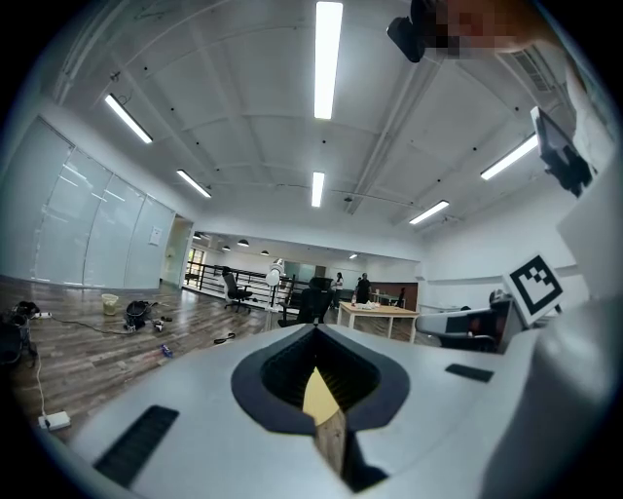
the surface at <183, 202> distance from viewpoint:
363.0 cm
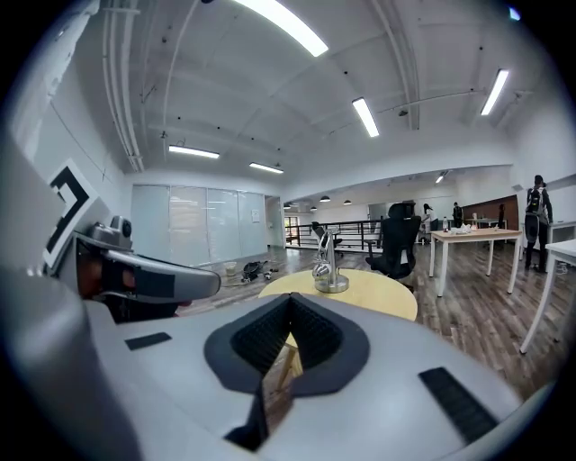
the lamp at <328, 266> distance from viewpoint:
48.9 cm
